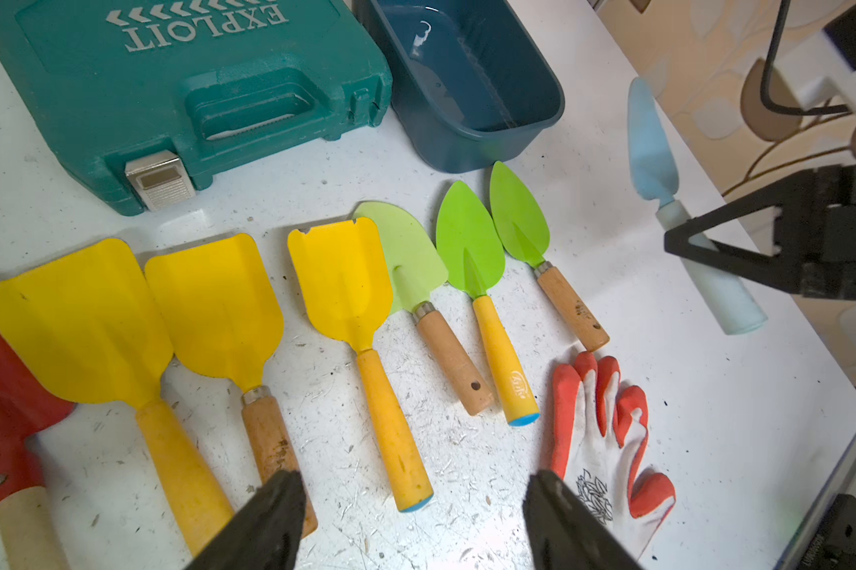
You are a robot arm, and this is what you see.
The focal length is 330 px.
How much lateral travel brings the tool tip in line with the end yellow shovel at (x=76, y=316)?
Options: left 8.2 inches | right 8.2 inches
left 8.2 inches

What advance is still needed to bring the fingertips level with the end yellow shovel at (x=76, y=316)?
Options: 4.5 inches | 2.5 inches
4.5 inches

